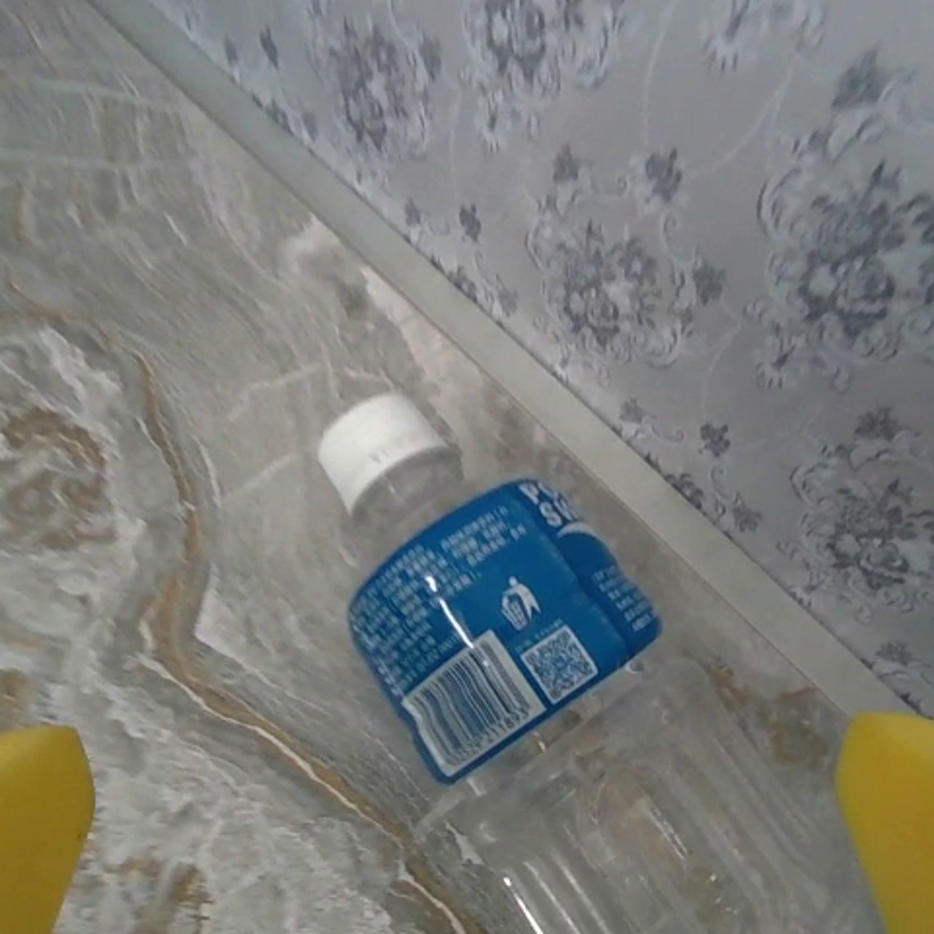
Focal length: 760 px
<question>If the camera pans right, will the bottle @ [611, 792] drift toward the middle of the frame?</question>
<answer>yes</answer>
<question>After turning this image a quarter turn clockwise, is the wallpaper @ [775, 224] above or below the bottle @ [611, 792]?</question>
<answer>below</answer>
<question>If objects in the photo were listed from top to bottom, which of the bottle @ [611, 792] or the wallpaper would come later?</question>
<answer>the bottle</answer>
